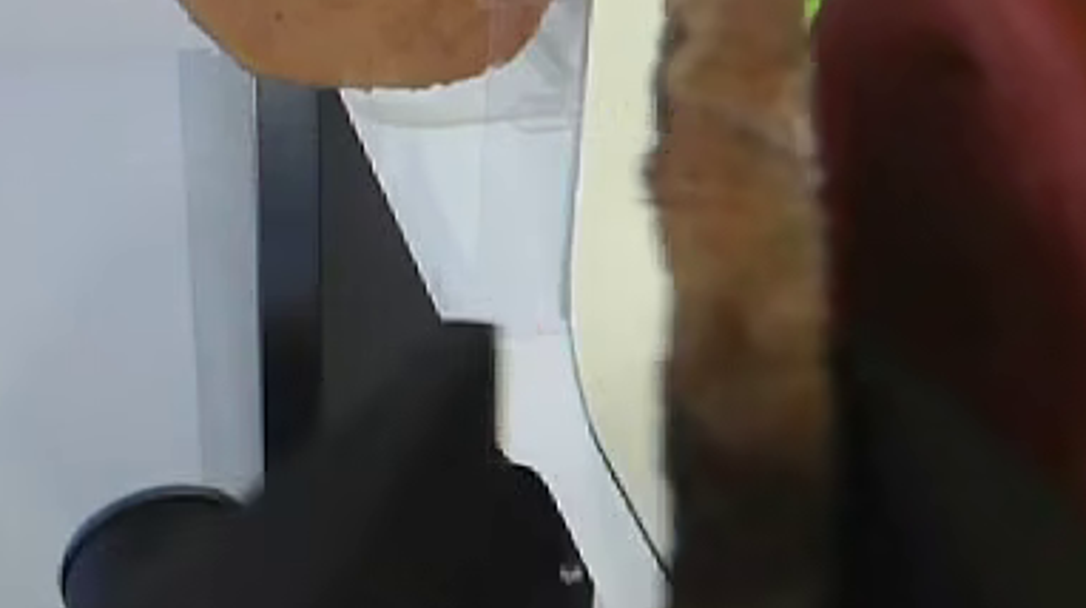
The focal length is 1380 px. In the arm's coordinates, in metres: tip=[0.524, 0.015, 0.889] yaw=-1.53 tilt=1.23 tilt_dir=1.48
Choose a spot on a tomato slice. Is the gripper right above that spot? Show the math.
Tomato slice: pixel (1030, 242)
Spot straight below the gripper: (1041, 338)
Offset right in the image ≈ -0.002 m
Offset up in the image ≈ 0.009 m
Image right, in the arm's axes = (cos(yaw), sin(yaw)) = (cos(-1.53), sin(-1.53)) = (0.041, -0.999)
Image up, in the arm's axes = (-sin(yaw), cos(yaw)) = (0.999, 0.041)
Move = offset right × image right + offset up × image up = -0.002 × (0.041, -0.999) + 0.009 × (0.999, 0.041) = (0.009, 0.002) m
Goal = tip + move = (0.524, 0.015) + (0.009, 0.002) = (0.533, 0.017) m
Distance to move = √(0.009² + 0.002²) = 0.009 m
Lined up (within 0.02 m)? 0.009 < 0.02, so yes
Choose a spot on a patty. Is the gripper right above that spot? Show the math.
Patty: pixel (746, 413)
Spot straight below the gripper: (1041, 338)
Offset right in the image ≈ 0.018 m, after correcting for the viewing angle (in raw pixels, the point is left of the landing spot)
Offset up in the image ≈ 0.007 m, after correcting for the viewing angle (in raw pixels, the point is below the landing spot)
Image right, in the arm's axes = (cos(yaw), sin(yaw)) = (cos(-1.53), sin(-1.53)) = (0.041, -0.999)
Image up, in the arm's axes = (-sin(yaw), cos(yaw)) = (0.999, 0.041)
Move = offset right × image right + offset up × image up = 0.018 × (0.041, -0.999) + 0.007 × (0.999, 0.041) = (0.008, -0.018) m
Goal = tip + move = (0.524, 0.015) + (0.008, -0.018) = (0.532, -0.003) m
Distance to move = √(0.008² + (-0.018)²) = 0.01970 m
Lined up (within 0.02 m)? 0.01970 < 0.02, so yes
